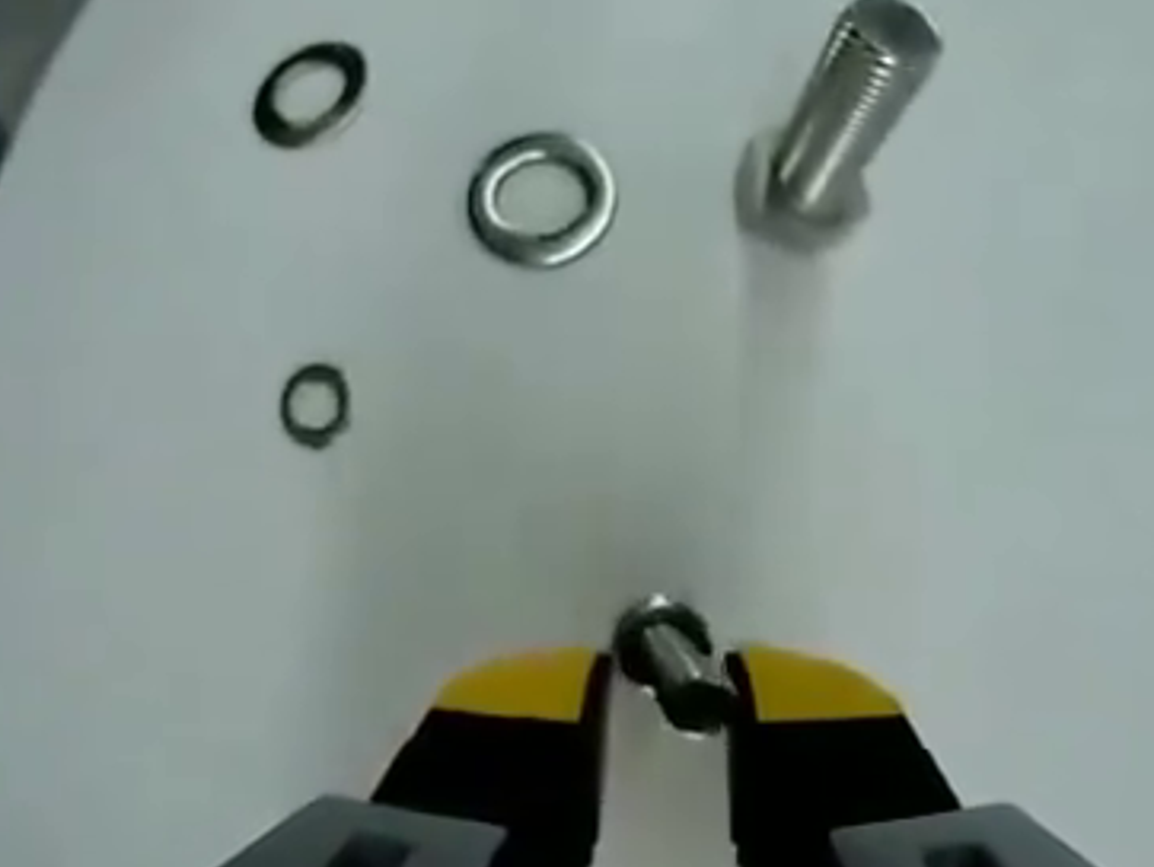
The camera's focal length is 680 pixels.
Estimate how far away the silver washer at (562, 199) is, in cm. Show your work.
Physical size ~ 3.5 cm
Edge pixels: (470, 199), (616, 199)
Size in the image = 616 - 470 = 146 px
Depth = focal length * physical size / size in the image = 680 * 3.5 / 146 = 16.3 cm
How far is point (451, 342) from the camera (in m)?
0.145
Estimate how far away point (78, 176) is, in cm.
15.1
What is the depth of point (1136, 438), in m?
0.152
